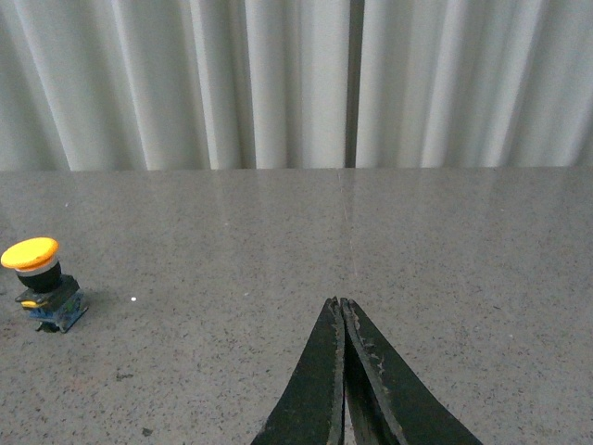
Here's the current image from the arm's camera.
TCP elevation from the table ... 169 mm
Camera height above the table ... 238 mm
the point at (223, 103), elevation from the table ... 110 mm
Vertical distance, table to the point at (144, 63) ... 175 mm
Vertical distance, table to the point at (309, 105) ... 102 mm
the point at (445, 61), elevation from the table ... 175 mm
